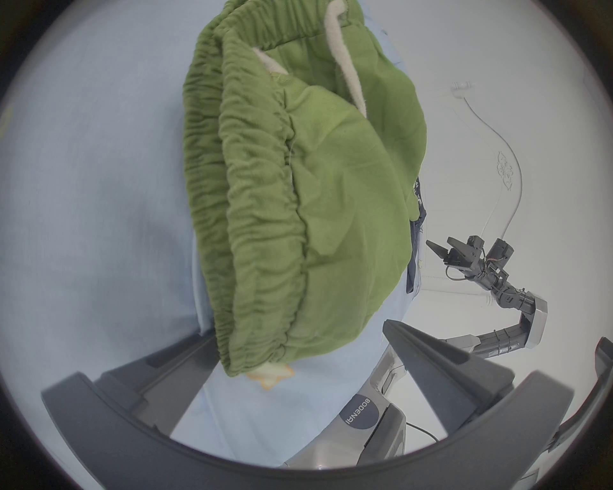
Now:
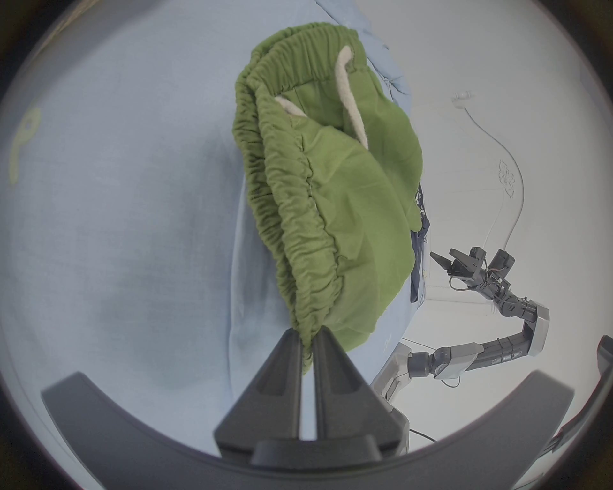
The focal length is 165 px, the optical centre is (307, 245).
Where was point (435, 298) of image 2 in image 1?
[430, 288]
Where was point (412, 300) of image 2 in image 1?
[408, 291]
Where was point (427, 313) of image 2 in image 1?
[422, 303]
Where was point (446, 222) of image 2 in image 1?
[443, 212]
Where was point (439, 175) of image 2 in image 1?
[436, 165]
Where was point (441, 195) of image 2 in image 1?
[437, 184]
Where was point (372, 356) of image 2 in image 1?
[367, 351]
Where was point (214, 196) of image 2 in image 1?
[170, 177]
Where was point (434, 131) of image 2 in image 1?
[431, 120]
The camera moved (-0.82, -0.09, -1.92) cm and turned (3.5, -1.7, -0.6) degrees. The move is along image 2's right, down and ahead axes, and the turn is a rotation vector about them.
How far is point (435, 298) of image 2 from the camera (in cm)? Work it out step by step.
Same point in image 1: (430, 288)
Lens distortion: too large to triangulate
Estimated depth ≈ 75.0 cm
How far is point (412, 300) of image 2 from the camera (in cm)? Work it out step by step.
Same point in image 1: (408, 291)
Lens distortion: too large to triangulate
Estimated depth ≈ 53.3 cm
